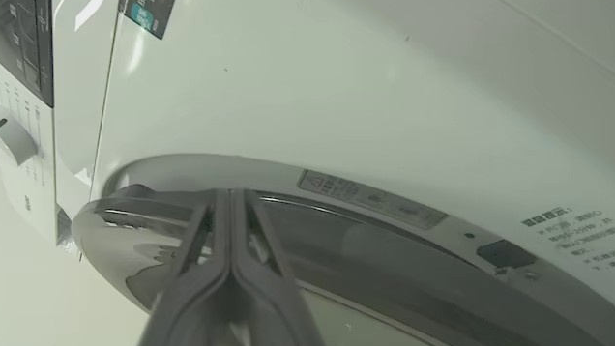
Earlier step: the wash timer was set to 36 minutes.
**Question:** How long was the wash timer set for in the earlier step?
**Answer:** The wash timer was set for 36 minutes.

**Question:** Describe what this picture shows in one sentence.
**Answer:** A gripper is held in front of a white front-loading washing machine, seen at a tilted angle, with its curved door slightly open.

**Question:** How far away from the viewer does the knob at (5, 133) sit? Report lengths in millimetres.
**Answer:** about 334 millimetres

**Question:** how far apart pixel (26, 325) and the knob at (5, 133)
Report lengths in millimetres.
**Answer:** about 1007 millimetres

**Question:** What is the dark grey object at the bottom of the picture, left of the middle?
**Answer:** It is the gripper, with its fingers pointing up toward the machine.

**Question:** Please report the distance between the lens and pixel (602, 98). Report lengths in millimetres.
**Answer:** about 192 millimetres

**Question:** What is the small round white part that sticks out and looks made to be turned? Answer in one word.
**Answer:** Knob

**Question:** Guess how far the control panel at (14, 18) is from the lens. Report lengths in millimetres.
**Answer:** about 234 millimetres

